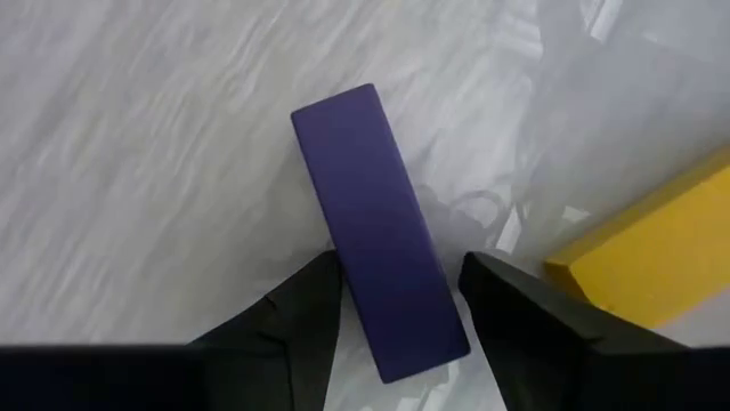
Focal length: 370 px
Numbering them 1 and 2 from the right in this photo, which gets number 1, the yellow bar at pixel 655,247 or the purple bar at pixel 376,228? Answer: the yellow bar
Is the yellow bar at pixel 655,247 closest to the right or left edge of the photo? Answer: right
